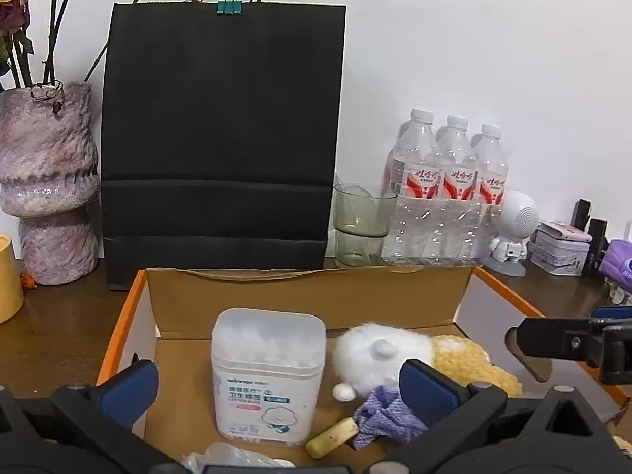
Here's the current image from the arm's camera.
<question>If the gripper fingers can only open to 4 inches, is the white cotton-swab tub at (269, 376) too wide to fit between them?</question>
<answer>No.</answer>
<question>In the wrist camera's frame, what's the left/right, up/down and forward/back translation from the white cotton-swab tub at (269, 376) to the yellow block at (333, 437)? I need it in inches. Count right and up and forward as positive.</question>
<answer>+1.5, -1.7, +0.4</answer>
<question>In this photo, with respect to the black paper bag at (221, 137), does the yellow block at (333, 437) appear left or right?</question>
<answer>right</answer>
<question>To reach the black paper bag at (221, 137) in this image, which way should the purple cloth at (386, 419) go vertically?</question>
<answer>up</answer>
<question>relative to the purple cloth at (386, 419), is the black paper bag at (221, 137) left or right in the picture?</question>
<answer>left</answer>
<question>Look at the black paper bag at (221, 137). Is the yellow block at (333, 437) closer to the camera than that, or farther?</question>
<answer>closer</answer>
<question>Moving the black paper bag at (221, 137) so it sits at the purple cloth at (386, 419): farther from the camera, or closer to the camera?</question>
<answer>closer</answer>
